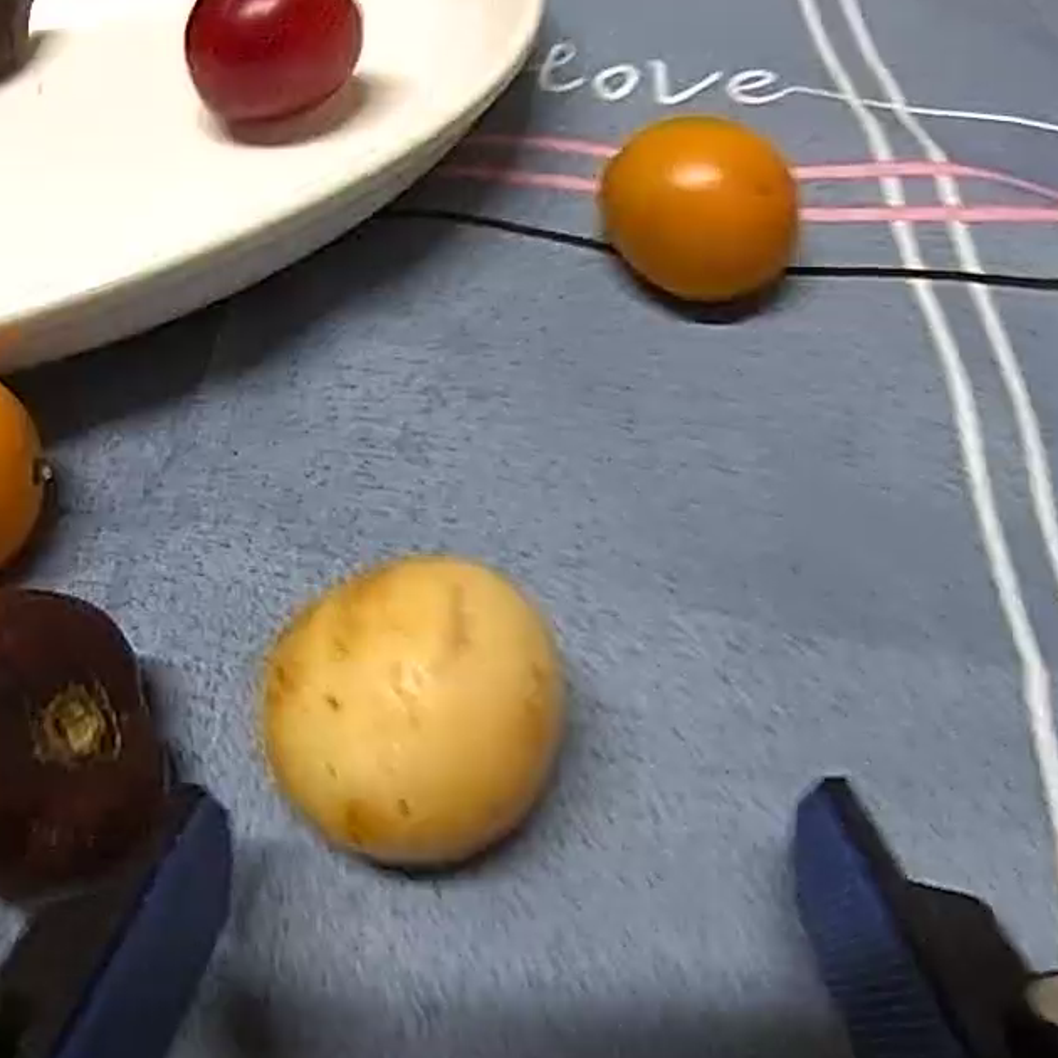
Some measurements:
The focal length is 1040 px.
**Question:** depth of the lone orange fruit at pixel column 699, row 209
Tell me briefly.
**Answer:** Maybe 7.2 inches.

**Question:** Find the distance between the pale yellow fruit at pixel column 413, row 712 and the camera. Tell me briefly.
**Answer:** Around 4.5 inches.

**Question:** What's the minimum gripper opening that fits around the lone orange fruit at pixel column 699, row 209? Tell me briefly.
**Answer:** 1.5 inches

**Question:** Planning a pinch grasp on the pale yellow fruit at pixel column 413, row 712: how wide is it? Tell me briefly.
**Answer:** Looks like 1.5 inches.

